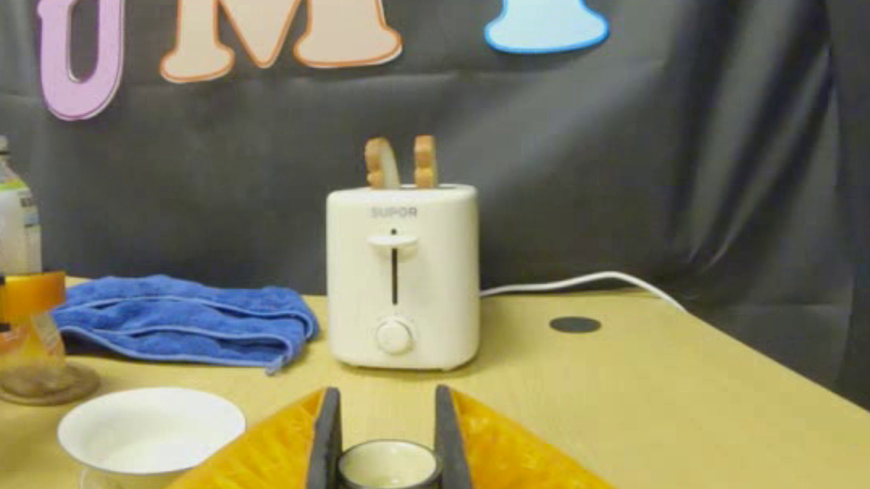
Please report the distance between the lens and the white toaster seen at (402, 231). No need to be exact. Approximately 42 centimetres.
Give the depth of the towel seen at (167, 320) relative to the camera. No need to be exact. Approximately 47 centimetres.
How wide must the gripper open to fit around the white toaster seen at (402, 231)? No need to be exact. Approximately 13 centimetres.
